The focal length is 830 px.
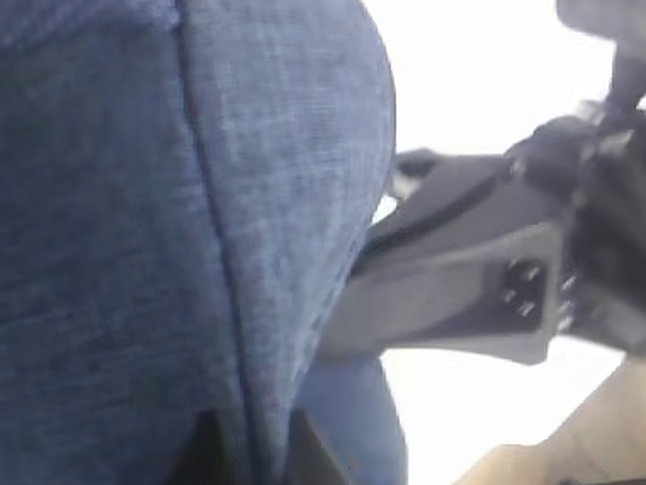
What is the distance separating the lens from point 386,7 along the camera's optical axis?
40.7cm

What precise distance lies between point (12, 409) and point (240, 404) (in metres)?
0.030

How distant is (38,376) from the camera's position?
0.341ft

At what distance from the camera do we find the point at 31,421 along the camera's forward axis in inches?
4.14

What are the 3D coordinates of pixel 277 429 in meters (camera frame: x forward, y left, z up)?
(0.105, 0.006, -0.024)

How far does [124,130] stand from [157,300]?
0.84 inches

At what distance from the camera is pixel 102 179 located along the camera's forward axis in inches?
3.84

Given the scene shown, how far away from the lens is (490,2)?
1.530 ft

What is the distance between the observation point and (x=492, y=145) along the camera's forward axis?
465 mm

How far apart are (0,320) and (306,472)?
0.042m

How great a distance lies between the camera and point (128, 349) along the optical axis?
0.104 meters

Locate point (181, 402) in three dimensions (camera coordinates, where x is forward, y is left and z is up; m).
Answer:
(0.107, 0.018, -0.021)

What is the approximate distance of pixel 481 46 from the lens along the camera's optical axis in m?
0.460

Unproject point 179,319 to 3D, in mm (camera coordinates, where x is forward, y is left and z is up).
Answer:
(102, 18, -10)

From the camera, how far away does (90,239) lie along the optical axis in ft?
0.328
